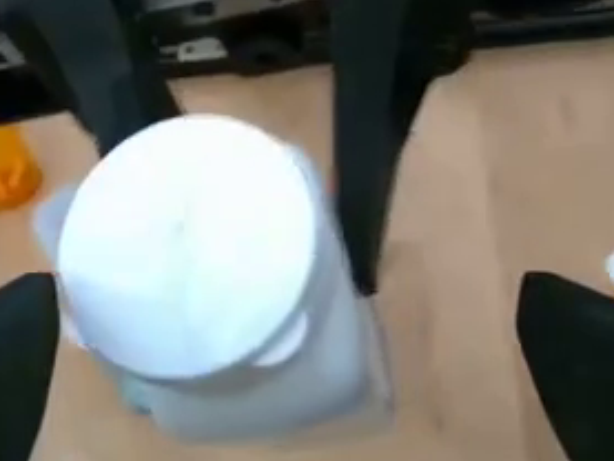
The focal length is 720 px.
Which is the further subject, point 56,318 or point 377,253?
point 377,253

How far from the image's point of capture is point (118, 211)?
0.350ft

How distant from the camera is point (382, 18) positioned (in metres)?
0.151

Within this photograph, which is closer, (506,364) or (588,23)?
(506,364)

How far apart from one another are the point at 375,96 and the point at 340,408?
0.065 meters

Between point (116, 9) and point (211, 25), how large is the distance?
1.38 inches

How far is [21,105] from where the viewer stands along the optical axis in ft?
0.712

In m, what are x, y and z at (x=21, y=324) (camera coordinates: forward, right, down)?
(0.088, -0.036, 0.012)

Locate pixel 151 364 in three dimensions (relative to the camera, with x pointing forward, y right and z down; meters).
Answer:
(0.099, -0.022, 0.018)

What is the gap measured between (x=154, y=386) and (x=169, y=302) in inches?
0.58

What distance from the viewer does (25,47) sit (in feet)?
0.552

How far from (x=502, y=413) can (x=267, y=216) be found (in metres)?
0.361

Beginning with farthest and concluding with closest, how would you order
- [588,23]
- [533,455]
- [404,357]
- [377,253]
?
1. [588,23]
2. [404,357]
3. [533,455]
4. [377,253]

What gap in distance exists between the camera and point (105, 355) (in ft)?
0.332

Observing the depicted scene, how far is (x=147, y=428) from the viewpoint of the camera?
0.291 meters

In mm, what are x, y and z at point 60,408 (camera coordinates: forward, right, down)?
(301, -105, 76)

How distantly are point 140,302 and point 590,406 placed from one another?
6.0 cm

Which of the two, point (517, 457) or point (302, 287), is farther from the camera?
point (517, 457)

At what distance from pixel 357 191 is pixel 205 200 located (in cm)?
4.7

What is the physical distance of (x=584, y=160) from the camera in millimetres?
537

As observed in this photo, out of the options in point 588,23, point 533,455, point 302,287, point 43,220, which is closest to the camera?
point 302,287

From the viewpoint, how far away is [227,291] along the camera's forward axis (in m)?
0.100

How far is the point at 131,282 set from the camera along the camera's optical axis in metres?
0.103
